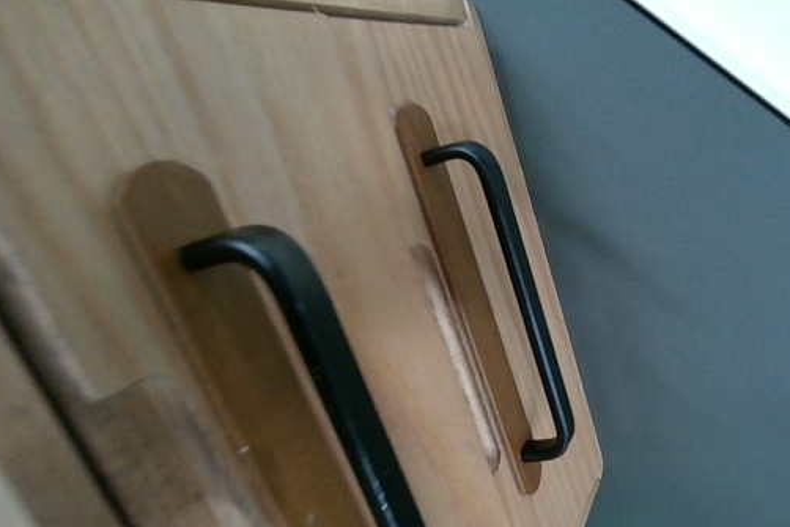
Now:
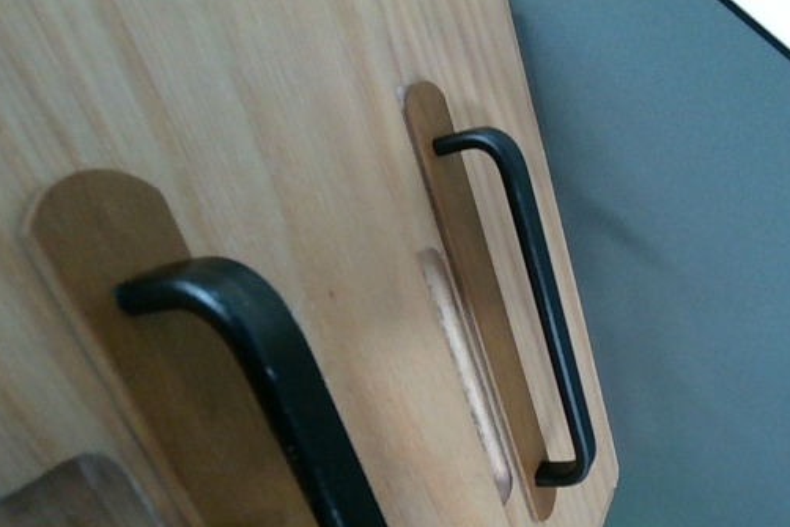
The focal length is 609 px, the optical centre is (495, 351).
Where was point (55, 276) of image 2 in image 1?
[136, 238]
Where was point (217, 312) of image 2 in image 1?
[259, 261]
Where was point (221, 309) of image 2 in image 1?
[262, 257]
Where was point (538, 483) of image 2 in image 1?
[524, 459]
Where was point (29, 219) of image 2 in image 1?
[118, 195]
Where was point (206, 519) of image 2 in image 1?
[246, 438]
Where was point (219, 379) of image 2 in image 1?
[254, 330]
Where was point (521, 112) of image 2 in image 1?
[498, 132]
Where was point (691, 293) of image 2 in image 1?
[659, 291]
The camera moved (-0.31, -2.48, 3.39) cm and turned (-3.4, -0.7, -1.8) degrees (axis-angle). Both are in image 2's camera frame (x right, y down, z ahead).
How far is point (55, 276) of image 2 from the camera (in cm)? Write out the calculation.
Match in image 1: (136, 238)
Lens distortion: small
With the camera's turn undone = (136, 238) rotated by (3.4, 0.7, 1.8) degrees = (146, 190)
Parallax in x = 146 − 55 = 91 px
Pixels from centre = 146 − 495 = -349 px
Depth = (focal length × move right − pixels from centre × move ahead) ÷ parallax = (609 × (-0.31) − (-349) × 3.39) ÷ 91 = (-188.79 − (-1183.11)) ÷ 91 = 994.32 ÷ 91 = 10.9 cm
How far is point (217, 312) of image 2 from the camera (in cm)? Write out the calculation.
Match in image 1: (259, 261)
Lens distortion: small
With the camera's turn undone = (259, 261) rotated by (3.4, 0.7, 1.8) degrees = (269, 217)
Parallax in y = 217 − 312 = -95 px
Pixels from centre = 217 − 351 = -134 px
Depth = (focal length × move down − pixels from centre × move ahead) ÷ parallax = (609 × (-2.48) − (-134) × 3.39) ÷ (-95) = (-1510.32 − (-454.26)) ÷ (-95) = -1056.06 ÷ (-95) = 11.1 cm
